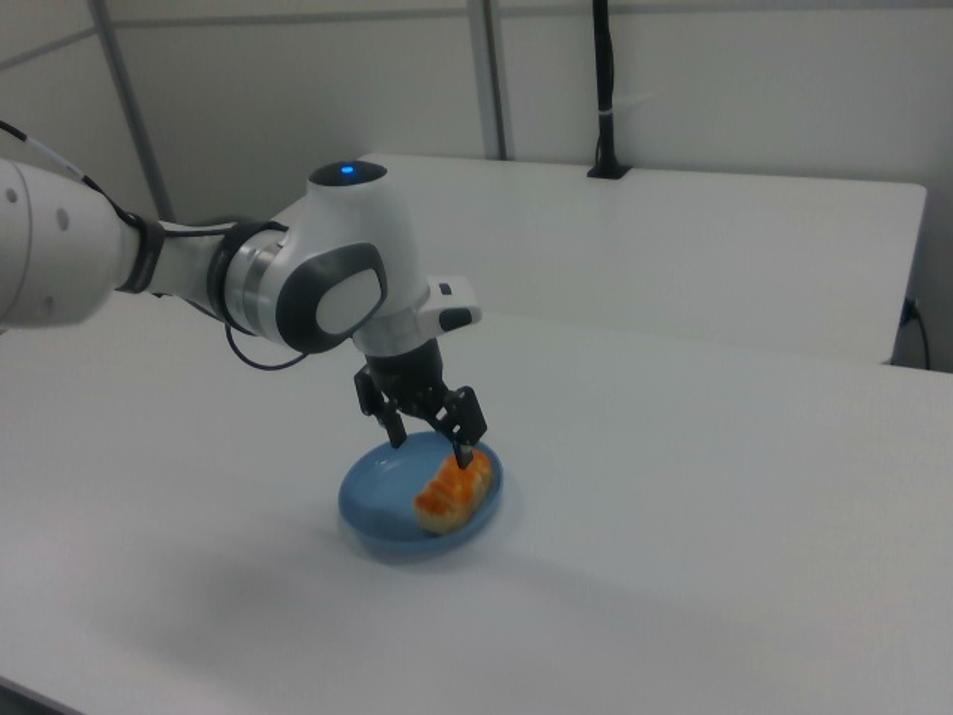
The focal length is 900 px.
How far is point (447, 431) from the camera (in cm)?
94.1
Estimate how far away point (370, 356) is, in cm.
89.5
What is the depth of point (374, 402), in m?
1.005
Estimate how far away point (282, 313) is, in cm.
74.6
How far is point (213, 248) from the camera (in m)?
0.801
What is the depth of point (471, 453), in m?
0.962
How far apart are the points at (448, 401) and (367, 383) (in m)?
0.106
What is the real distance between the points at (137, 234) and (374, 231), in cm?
19.5
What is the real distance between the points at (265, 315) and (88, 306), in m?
0.173
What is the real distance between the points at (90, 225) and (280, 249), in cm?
19.6
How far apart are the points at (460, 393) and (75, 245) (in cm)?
42.5
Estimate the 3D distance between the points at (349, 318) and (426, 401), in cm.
18.2
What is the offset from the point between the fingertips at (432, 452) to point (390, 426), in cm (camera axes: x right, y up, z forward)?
-4.6, 2.8, -0.1
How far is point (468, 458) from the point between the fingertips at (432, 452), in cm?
5.9
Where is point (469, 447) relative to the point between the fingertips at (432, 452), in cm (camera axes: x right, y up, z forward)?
4.2, 0.9, -4.5
